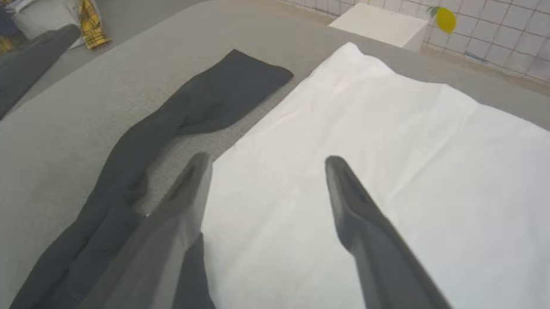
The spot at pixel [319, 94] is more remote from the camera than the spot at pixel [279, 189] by 7 cm.
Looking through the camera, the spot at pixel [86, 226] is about 23 cm away.
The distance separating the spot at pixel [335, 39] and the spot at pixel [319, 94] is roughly 12 cm.
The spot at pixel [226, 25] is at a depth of 45 cm.
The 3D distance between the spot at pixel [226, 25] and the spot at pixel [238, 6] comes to 7 cm.
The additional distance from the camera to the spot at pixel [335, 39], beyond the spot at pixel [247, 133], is 10 cm.
